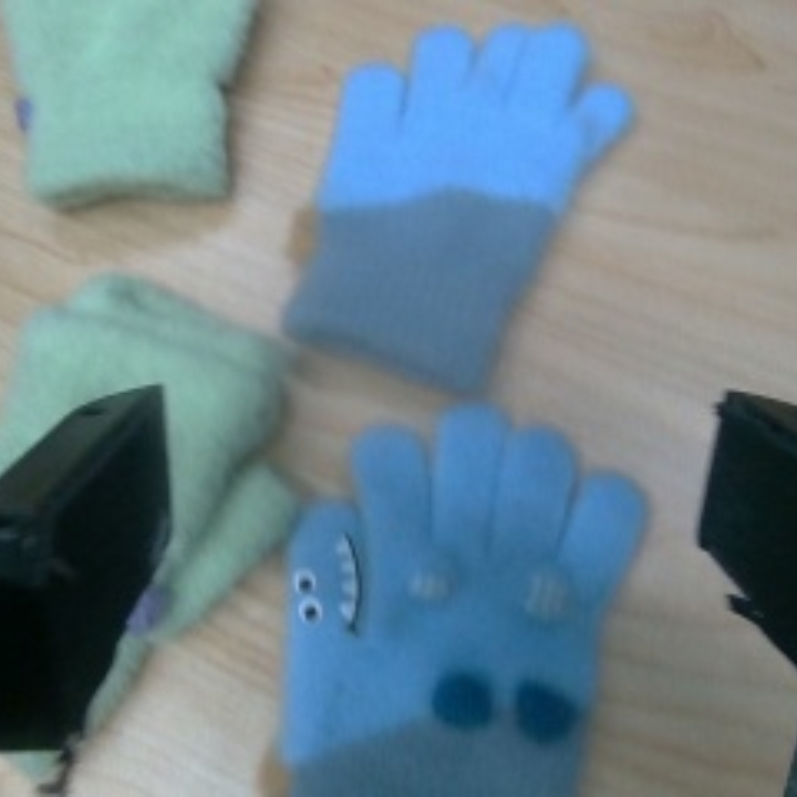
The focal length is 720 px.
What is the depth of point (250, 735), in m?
0.175
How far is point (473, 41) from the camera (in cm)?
23.8
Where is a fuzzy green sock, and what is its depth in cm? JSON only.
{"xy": [124, 64], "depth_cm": 21.9}
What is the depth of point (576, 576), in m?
0.177
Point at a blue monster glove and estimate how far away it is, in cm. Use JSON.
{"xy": [456, 579], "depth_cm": 17.6}
